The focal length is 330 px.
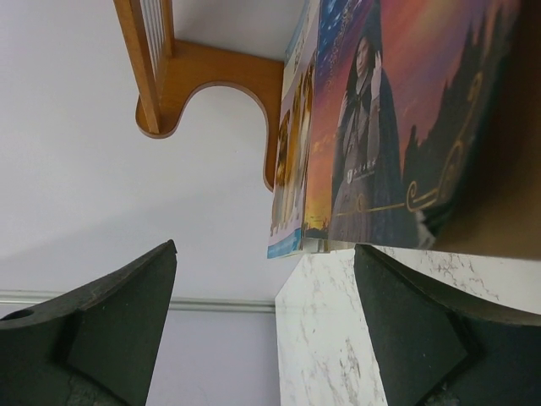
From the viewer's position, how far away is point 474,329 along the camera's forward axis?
63 millimetres

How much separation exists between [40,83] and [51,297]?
68.8 cm

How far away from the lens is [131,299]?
100 millimetres

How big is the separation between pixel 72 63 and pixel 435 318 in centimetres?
43.1

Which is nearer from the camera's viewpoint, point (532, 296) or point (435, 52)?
point (435, 52)

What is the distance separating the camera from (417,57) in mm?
105

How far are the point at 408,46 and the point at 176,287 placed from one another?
0.868 meters

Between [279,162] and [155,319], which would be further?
[279,162]

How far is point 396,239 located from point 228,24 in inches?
12.48

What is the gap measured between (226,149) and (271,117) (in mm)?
145

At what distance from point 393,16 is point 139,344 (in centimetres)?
14.6

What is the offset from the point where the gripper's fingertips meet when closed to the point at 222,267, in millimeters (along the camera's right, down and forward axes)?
(-108, 132, 644)

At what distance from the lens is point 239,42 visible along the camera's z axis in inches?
14.07

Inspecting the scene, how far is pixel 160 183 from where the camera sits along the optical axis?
0.538 meters

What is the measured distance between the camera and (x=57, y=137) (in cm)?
45.4

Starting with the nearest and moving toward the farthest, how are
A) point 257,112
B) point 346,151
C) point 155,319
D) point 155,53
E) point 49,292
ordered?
point 155,319 → point 346,151 → point 155,53 → point 257,112 → point 49,292

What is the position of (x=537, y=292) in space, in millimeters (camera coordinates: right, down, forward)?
(192, 63, 234)

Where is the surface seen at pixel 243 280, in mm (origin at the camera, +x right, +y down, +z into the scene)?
(-67, 198, 857)

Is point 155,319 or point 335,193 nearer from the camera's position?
point 155,319

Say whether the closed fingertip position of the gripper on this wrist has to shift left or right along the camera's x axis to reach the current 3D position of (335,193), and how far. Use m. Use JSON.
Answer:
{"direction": "right", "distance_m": 0.034}

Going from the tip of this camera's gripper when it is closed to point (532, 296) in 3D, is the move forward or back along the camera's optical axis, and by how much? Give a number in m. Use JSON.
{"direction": "forward", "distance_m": 0.087}

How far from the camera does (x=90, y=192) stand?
1.812 ft

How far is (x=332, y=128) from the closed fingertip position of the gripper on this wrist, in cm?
7.4

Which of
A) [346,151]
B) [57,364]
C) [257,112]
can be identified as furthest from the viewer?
[257,112]

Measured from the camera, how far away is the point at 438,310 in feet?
0.250

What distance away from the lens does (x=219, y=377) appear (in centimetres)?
86.6

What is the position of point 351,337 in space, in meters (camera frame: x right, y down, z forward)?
(0.124, 0.201, 0.496)
